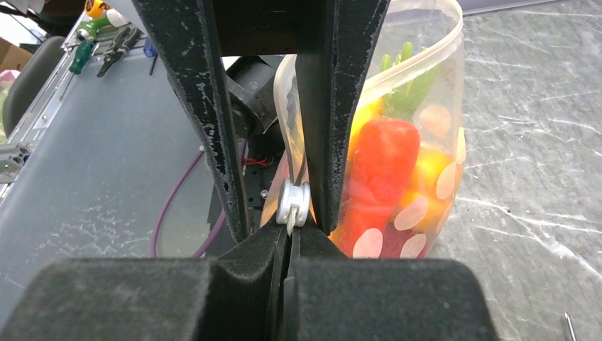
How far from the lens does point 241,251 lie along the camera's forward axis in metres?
0.09

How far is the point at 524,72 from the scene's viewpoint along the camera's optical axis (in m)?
0.43

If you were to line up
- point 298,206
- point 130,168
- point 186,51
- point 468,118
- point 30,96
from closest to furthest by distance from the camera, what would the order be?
point 186,51
point 298,206
point 468,118
point 130,168
point 30,96

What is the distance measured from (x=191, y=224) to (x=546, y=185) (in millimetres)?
429

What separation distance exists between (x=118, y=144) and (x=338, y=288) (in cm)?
58.4

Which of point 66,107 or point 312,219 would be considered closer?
point 312,219

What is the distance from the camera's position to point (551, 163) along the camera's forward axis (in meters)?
0.35

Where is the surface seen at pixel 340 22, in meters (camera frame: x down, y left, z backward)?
(-0.039, -0.009, -0.082)

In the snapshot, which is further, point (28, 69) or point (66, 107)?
point (28, 69)

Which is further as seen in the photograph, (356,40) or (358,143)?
(358,143)

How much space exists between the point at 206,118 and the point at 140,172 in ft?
1.47

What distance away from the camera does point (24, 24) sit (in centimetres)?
138.7

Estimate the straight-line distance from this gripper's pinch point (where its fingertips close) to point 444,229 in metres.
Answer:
0.25

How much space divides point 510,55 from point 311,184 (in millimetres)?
480

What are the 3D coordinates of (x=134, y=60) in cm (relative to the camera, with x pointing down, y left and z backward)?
(-22.7, 36.1, -64.0)

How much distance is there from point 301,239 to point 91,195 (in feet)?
1.64

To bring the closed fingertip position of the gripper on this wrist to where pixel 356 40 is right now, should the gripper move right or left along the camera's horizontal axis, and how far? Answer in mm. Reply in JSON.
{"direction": "right", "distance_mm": 19}

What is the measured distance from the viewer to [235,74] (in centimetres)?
32.0

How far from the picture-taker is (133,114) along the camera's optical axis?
1.801 feet

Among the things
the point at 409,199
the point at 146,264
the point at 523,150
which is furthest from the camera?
the point at 523,150

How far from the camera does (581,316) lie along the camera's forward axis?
0.28 meters

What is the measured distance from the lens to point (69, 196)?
478mm

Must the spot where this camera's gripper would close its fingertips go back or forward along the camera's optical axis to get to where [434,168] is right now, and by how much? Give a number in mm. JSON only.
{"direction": "forward", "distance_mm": 86}

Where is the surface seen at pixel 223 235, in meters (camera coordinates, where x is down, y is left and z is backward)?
(0.082, 0.104, -0.383)

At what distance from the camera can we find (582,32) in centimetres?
44.5

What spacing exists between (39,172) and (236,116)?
438 millimetres

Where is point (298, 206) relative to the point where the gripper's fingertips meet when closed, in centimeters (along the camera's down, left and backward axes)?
(-0.5, -0.3, 3.7)
